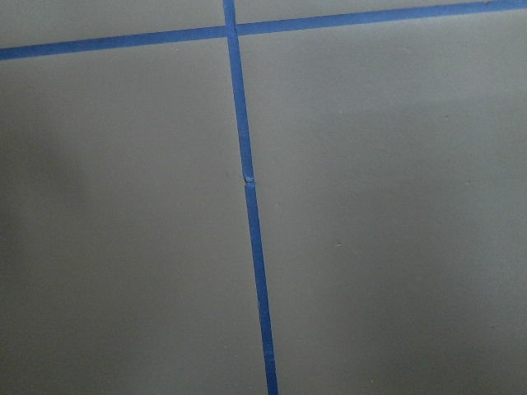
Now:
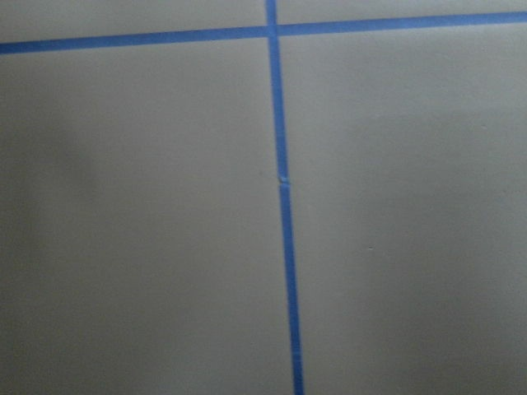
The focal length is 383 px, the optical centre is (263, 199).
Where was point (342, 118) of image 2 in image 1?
[306, 115]
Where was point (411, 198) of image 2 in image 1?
[377, 193]
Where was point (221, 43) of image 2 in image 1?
[180, 44]
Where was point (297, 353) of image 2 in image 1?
[270, 352]
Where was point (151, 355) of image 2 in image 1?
[124, 359]
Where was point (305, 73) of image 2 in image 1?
[266, 72]
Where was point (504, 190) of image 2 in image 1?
[470, 182]
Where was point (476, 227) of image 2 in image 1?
[444, 220]
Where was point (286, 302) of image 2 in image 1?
[257, 302]
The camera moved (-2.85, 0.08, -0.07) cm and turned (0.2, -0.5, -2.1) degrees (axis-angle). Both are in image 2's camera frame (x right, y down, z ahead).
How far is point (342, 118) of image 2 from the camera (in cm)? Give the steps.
Same point in image 1: (306, 115)
Lens distortion: small
With the camera's turn undone = (306, 115) rotated by (-0.2, 0.5, 2.1) degrees = (312, 118)
Disparity in x = 312 - 342 = -30 px
Pixels from centre = 312 - 263 = 49 px
Depth = (focal length × move right - pixels from centre × move ahead) / disparity = (383 × (-2.85) - 49 × (-0.07)) / (-30) = (-1091.55 - (-3.43)) / (-30) = -1088.12 / (-30) = 36.3 cm
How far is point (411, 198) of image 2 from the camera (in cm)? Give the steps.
Same point in image 1: (377, 193)
Lens distortion: small
With the camera's turn undone = (377, 193) rotated by (-0.2, 0.5, 2.1) degrees = (381, 199)
Disparity in x = 381 - 411 = -30 px
Pixels from centre = 381 - 263 = 118 px
Depth = (focal length × move right - pixels from centre × move ahead) / disparity = (383 × (-2.85) - 118 × (-0.07)) / (-30) = (-1091.55 - (-8.26)) / (-30) = -1083.29 / (-30) = 36.1 cm
